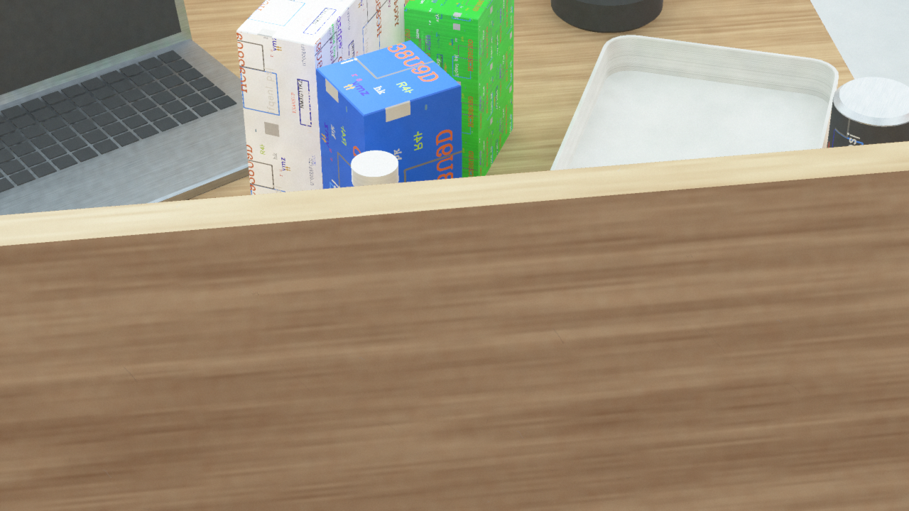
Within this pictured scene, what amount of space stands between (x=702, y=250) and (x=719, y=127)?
0.89 metres

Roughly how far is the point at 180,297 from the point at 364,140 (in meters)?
0.55

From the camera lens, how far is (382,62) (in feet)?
4.36

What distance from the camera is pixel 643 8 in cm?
177.2

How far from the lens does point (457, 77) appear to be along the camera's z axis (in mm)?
1525

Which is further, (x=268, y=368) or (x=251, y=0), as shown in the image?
(x=251, y=0)

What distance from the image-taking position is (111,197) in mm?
1557

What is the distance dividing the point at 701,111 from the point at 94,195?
0.52 metres

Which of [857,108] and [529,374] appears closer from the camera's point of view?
[529,374]

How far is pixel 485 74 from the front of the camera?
1.54m

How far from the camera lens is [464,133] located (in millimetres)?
1555

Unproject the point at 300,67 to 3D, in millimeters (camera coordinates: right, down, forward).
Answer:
(-109, -133, 1377)

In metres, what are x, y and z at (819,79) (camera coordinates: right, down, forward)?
(0.315, -0.152, 1.673)

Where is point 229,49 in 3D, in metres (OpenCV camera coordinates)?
(-0.205, -0.187, 1.765)

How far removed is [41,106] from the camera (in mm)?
1665

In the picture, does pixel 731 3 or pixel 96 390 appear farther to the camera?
pixel 731 3

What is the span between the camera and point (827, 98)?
5.494ft

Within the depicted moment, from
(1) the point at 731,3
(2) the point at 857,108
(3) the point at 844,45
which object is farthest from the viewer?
(3) the point at 844,45

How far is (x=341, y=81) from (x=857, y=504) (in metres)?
0.56

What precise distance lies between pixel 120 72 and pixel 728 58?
53.3 centimetres

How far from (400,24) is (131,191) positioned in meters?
0.26

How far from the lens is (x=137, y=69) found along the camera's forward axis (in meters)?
1.71

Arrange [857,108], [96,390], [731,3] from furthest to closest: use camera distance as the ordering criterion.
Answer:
[731,3] → [857,108] → [96,390]
